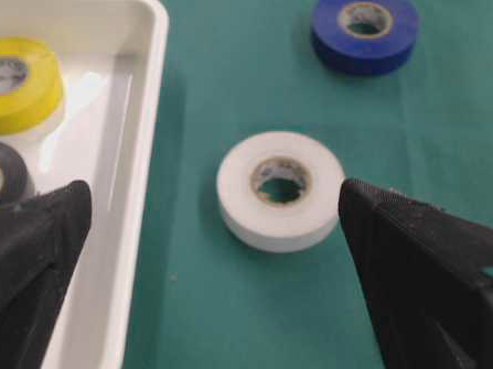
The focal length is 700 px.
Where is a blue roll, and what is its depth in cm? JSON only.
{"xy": [363, 23], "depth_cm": 50.7}
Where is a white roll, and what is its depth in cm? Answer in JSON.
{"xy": [270, 225], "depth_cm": 40.2}
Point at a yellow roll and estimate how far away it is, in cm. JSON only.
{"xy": [6, 86], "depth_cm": 46.8}
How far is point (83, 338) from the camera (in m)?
0.39
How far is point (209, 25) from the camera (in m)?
0.52
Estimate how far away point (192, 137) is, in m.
0.46
